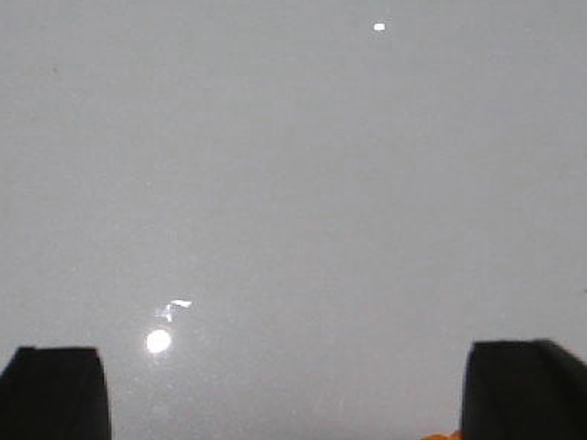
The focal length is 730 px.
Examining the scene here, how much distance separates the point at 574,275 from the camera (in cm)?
39.3

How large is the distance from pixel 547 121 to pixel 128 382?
11.70 inches

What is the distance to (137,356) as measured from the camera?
0.377 m

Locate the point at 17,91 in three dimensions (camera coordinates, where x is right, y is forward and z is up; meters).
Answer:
(-0.196, 0.512, 0.091)

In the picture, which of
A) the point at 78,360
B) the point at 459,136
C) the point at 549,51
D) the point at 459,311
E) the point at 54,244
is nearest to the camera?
the point at 78,360

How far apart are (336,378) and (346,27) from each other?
27.9cm

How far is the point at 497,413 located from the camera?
99 millimetres

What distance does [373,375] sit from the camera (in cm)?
36.3

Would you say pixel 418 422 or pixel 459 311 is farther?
pixel 459 311

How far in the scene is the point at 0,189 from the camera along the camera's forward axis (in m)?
0.454

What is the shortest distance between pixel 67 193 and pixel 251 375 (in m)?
0.172

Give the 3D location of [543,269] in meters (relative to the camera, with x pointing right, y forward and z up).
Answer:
(0.132, 0.396, -0.026)

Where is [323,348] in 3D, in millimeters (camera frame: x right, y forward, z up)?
(15, 374, -65)

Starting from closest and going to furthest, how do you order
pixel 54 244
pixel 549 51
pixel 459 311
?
1. pixel 459 311
2. pixel 54 244
3. pixel 549 51

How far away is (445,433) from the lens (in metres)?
0.344

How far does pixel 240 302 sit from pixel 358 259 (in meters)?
0.070

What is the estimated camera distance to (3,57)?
53.8cm

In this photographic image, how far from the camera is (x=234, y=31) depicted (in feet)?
1.771

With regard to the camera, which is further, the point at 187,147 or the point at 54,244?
the point at 187,147

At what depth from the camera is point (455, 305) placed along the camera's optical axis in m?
0.385

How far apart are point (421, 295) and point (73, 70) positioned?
0.301m

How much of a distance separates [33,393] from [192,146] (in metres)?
0.380

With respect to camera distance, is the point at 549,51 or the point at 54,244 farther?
the point at 549,51
